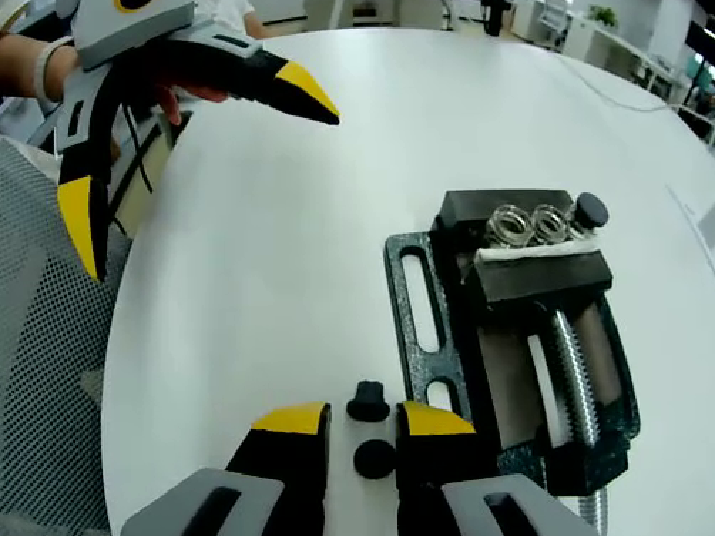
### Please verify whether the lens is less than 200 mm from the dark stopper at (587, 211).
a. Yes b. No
a.

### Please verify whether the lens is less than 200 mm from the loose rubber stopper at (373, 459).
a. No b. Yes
b.

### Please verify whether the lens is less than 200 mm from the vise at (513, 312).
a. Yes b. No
a.

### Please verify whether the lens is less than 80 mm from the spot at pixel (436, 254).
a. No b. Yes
a.

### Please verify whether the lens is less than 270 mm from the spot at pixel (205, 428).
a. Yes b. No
a.

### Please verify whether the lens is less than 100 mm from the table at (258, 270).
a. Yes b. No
b.

